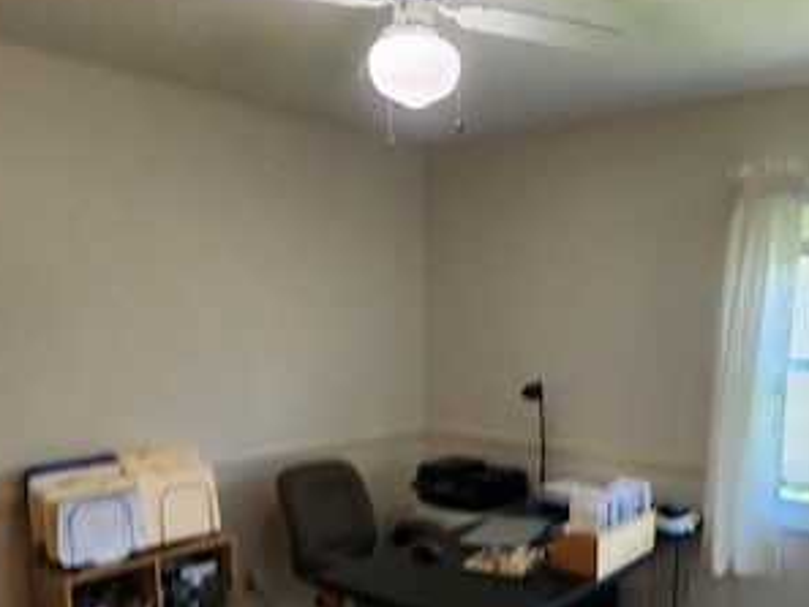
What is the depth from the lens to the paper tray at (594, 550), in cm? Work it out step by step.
Edges: (546, 562), (657, 537)
Real size parallel to the image plane ~ 37.0 cm
Size in the image = sqrt((657 - 546)**2 + (562 - 537)**2) = 114 px
Focal length ~ 720 px
Distance = focal length * real size / size in the image = 720 * 37.0 / 114 = 233.7 cm
